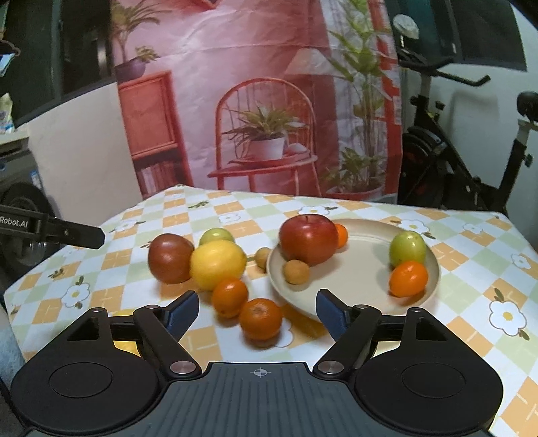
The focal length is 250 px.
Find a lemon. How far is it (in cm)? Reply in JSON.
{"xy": [217, 264], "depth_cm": 25.8}
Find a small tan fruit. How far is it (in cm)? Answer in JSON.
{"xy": [296, 271], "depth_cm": 25.9}
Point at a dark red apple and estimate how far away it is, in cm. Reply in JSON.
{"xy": [170, 258], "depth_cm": 27.7}
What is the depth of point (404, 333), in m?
0.067
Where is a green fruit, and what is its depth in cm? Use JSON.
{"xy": [408, 248], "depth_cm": 23.6}
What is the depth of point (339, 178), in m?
1.096
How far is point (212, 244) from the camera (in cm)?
27.3
